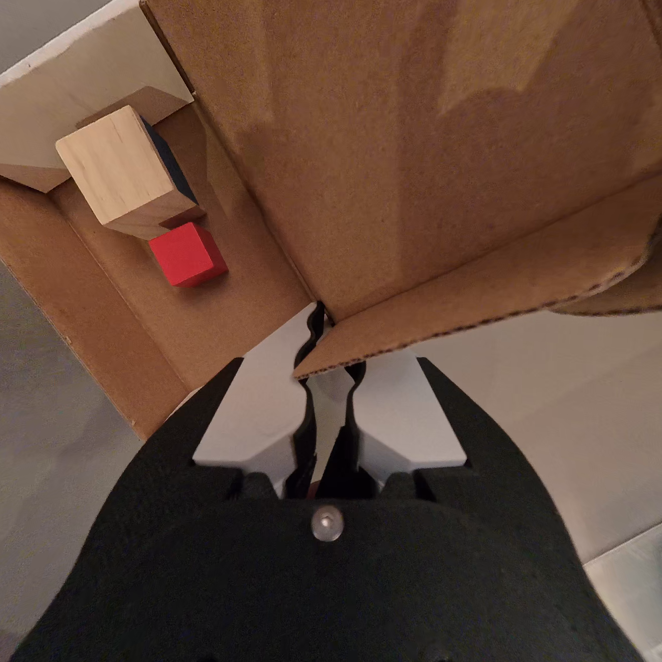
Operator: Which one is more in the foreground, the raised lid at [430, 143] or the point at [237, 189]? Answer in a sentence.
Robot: Comparing the raised lid at [430, 143] and the point at [237, 189], the smaller distance from the camera belongs to the raised lid at [430, 143].
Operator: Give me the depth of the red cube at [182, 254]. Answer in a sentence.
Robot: The red cube at [182, 254] appears at a camera distance of 0.147 metres.
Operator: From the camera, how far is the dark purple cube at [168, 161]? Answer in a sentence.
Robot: The dark purple cube at [168, 161] is at a depth of 0.142 metres.
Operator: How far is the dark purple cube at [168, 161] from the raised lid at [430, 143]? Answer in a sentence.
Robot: The distance from the dark purple cube at [168, 161] to the raised lid at [430, 143] is 0.134 metres.
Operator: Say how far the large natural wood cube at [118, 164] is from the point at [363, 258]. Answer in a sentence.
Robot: As the crow flies, the large natural wood cube at [118, 164] to the point at [363, 258] is 0.124 metres.
